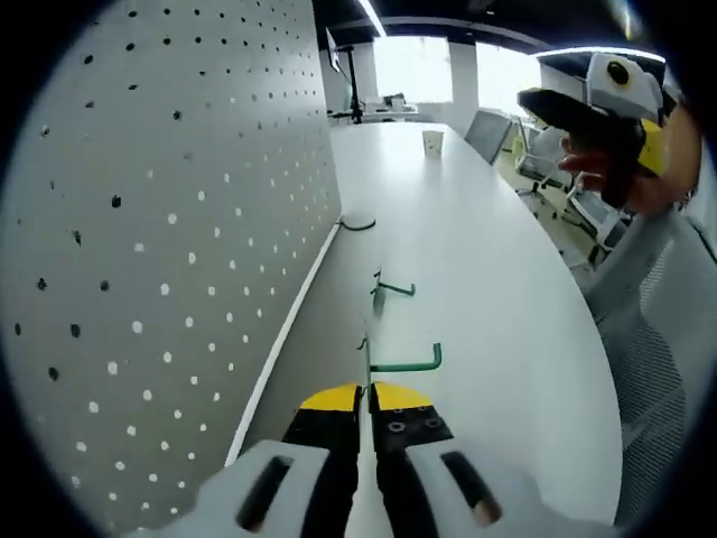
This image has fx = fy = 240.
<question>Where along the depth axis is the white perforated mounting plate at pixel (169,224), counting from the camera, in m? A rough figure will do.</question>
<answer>About 0.09 m.</answer>
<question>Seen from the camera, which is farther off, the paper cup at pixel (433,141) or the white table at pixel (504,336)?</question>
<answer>The paper cup.</answer>
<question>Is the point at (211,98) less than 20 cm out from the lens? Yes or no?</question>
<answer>Yes.</answer>
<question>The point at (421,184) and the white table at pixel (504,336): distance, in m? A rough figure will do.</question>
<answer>About 0.38 m.</answer>
